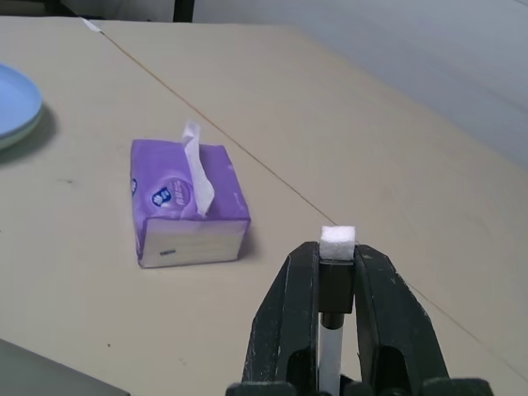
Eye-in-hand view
[request] Tell me how wide the tissue box at (189, 208) is.
[reply] 101 mm
[request] Find the distance between the pen at (335, 283) and the camera.
[reply] 120 mm
